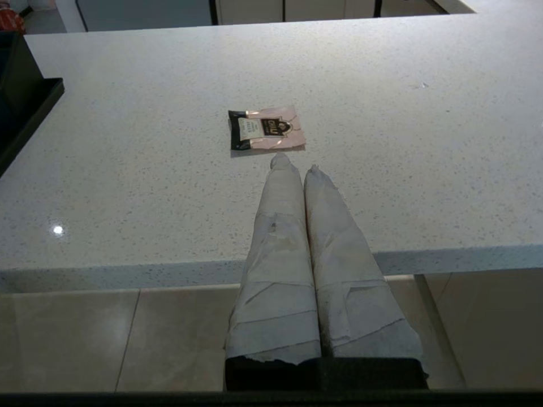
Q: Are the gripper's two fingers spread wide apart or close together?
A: Close together
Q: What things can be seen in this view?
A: A small pink and black packet, a pale countertop, two wrapped gripper fingers, a dark object at the left edge, and a tiled floor
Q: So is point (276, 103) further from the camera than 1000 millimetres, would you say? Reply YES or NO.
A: NO
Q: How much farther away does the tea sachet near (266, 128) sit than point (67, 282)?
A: Roughly 129 millimetres farther from the camera.
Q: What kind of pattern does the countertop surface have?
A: Fine speckles
